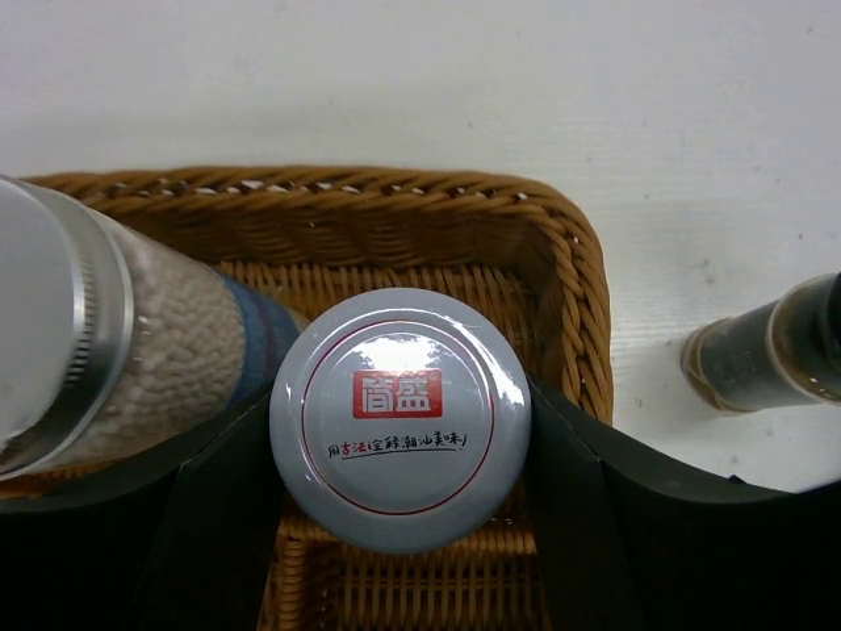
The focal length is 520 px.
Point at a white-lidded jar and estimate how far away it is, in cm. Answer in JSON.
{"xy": [398, 414], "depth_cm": 11.3}
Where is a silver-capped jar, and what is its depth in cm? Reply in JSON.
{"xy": [158, 355], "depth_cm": 10.7}
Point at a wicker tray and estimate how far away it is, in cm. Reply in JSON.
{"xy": [578, 303], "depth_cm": 17.8}
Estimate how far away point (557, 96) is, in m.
0.26
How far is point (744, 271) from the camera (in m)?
0.23
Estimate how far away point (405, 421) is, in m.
0.11
